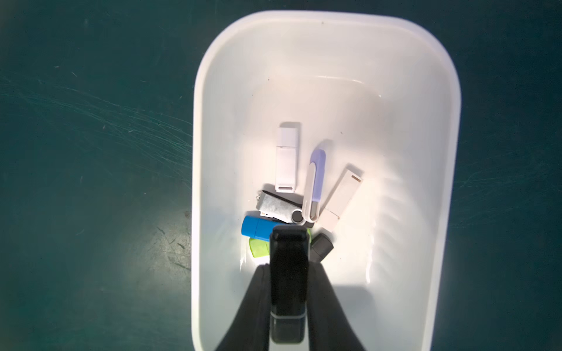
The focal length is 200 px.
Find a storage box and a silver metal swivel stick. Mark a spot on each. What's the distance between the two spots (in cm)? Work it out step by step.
Storage box: pixel (334, 76), depth ≈ 18.0 cm
Silver metal swivel stick: pixel (279, 207), depth ≈ 18.8 cm
Offset in the image plane ≈ 12.4 cm
Depth offset = 18.8 − 18.0 = 0.8 cm
Total distance = √(offset in the image plane² + depth offset²) = √(12.4² + 0.8²) = 12.4 cm
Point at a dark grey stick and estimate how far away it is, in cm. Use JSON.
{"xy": [322, 244], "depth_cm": 19.1}
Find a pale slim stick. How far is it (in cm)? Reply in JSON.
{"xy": [340, 200], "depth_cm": 19.4}
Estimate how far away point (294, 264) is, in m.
0.082
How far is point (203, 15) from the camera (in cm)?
18.2
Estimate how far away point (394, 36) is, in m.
0.130
